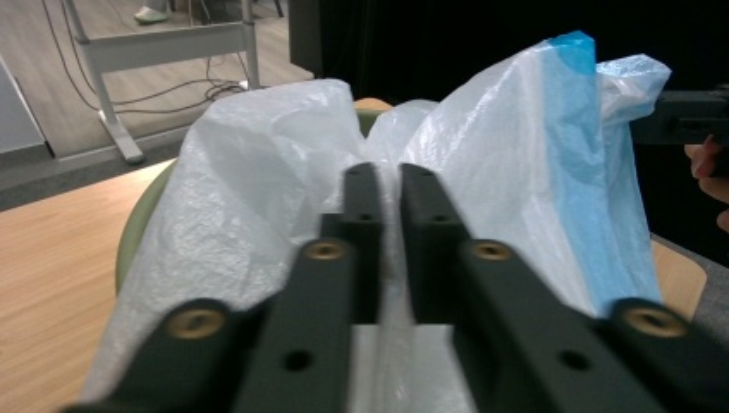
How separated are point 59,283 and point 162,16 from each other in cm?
335.3

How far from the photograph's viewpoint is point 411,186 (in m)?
0.10

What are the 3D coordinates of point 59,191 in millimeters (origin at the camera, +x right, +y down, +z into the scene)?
(-1133, -55, 1373)

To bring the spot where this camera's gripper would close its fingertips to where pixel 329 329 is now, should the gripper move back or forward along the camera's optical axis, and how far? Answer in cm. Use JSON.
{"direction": "back", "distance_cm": 5.2}

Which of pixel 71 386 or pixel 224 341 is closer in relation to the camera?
pixel 224 341

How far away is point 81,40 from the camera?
1.46 metres

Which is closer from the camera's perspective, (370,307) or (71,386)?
(370,307)

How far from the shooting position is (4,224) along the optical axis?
1.350 feet

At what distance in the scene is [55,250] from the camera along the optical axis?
39.0cm

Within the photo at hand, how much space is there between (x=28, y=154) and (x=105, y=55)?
0.49 m

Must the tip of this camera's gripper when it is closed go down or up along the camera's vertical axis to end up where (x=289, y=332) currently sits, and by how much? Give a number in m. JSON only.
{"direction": "down", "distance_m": 0.024}

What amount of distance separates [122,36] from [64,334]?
1658 millimetres

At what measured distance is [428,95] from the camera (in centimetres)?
162.3

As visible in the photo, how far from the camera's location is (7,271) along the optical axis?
14.37 inches

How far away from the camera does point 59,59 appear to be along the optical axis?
2242 millimetres

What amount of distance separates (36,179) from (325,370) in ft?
6.05

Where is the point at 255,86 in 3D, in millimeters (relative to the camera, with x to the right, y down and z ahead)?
(-618, -677, 2108)

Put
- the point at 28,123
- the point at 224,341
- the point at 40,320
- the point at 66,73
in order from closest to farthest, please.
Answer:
the point at 224,341 < the point at 40,320 < the point at 28,123 < the point at 66,73

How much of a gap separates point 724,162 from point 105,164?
1828 millimetres

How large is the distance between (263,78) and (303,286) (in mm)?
2468

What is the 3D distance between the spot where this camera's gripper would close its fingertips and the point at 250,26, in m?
2.06

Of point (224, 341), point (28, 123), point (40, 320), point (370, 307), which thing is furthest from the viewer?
point (28, 123)

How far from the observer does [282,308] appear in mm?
60

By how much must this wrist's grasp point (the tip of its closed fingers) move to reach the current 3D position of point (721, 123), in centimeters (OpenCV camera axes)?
(18.8, -4.0, 9.2)

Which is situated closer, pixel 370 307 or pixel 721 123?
pixel 370 307

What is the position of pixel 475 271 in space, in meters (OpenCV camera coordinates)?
(0.020, 0.011, 0.066)

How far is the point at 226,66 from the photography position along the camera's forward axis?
2.37 meters
